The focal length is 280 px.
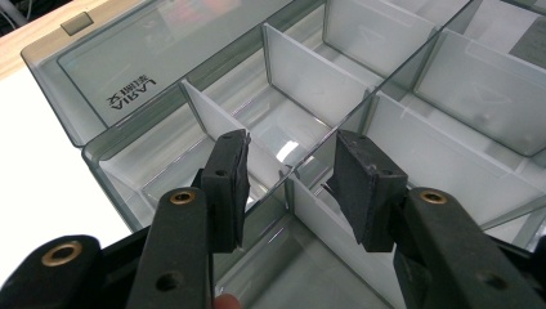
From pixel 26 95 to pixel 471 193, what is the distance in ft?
0.845

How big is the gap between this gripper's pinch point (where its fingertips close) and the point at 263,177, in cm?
2.4

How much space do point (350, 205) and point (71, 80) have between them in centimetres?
19.2

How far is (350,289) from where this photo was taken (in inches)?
4.42

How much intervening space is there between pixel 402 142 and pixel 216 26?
5.93 inches

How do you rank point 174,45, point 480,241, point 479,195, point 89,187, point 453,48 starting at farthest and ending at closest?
1. point 174,45
2. point 89,187
3. point 453,48
4. point 479,195
5. point 480,241

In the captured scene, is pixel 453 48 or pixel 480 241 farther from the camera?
pixel 453 48

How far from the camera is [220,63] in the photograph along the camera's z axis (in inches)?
5.10

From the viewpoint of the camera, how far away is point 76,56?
7.44 inches

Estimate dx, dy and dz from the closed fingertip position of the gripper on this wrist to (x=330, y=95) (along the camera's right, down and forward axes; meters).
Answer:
(0.018, -0.035, 0.019)

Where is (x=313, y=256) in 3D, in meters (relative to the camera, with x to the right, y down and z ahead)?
(0.017, 0.044, 0.119)

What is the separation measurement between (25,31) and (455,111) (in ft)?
1.165

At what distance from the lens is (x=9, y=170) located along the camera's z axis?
156 millimetres

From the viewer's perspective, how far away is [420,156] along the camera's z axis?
0.113 m

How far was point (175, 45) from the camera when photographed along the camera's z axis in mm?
191

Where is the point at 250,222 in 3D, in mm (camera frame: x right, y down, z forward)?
(-7, 21, 89)

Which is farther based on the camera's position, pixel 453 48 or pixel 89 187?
pixel 89 187

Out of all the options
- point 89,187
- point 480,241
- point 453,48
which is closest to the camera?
point 480,241

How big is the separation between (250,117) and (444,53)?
0.100m

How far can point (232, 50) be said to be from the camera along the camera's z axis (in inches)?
5.09

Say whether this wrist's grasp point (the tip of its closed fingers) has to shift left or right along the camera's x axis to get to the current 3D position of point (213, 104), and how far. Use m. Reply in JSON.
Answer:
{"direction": "left", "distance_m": 0.033}

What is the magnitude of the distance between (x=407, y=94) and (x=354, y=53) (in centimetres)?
4.0

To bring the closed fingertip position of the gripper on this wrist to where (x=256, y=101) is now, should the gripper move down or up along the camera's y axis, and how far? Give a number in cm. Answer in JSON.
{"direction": "up", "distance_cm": 3.9}

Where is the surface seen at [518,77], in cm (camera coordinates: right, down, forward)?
(10.0, -3.1, 11.3)

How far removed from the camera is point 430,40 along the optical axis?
119 millimetres

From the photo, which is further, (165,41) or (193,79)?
(165,41)

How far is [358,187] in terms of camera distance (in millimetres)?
70
